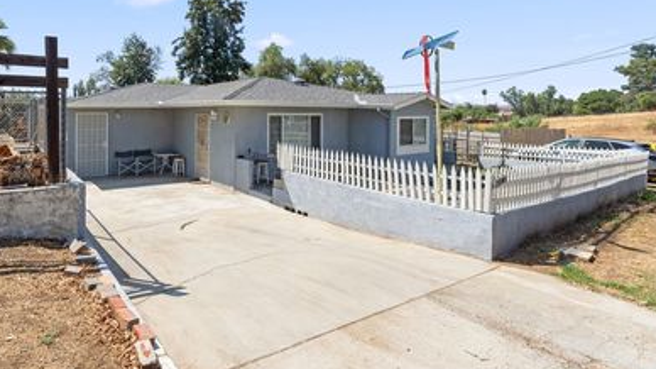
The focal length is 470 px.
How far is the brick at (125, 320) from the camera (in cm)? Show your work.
Edges: (113, 309), (132, 327)
Physical size: about 22.2 cm
Size in the image = sqrt((132 - 113)^2 + (327 - 309)^2) = 26 px
Distance = focal length * physical size / size in the image = 470 * 22.2 / 26 = 401.3 cm
